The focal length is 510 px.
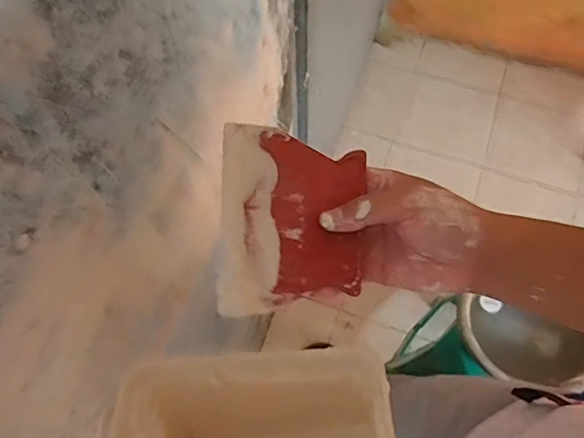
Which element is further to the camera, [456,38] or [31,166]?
[456,38]

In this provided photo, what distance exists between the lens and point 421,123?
1.719 m

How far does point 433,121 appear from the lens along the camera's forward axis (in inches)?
67.82

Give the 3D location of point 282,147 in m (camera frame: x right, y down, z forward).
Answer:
(-0.007, -0.049, 0.349)

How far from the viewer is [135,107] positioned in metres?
0.419

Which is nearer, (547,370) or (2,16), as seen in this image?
(2,16)

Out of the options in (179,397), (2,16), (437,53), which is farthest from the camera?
(437,53)

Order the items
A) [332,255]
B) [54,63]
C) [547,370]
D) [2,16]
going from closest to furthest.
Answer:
[2,16] < [54,63] < [332,255] < [547,370]

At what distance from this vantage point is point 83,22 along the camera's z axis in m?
0.323

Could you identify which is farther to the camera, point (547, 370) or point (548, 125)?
point (548, 125)

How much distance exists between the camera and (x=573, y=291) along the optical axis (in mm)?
352

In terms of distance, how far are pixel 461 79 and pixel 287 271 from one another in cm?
166.0

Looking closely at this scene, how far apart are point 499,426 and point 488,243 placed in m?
0.313

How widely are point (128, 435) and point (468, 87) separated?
5.584 ft

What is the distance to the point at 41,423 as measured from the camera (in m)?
0.438

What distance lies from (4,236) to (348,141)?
143.4cm

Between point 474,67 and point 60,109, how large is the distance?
175.1cm

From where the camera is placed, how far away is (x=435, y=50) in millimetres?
1839

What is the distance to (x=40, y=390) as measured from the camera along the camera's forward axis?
1.378ft

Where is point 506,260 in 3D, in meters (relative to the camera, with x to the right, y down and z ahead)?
(0.145, 0.028, 0.347)

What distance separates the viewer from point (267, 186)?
343 millimetres

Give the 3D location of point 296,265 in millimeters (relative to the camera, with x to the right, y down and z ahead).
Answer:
(3, 32, 353)

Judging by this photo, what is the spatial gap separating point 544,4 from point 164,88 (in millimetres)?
1549
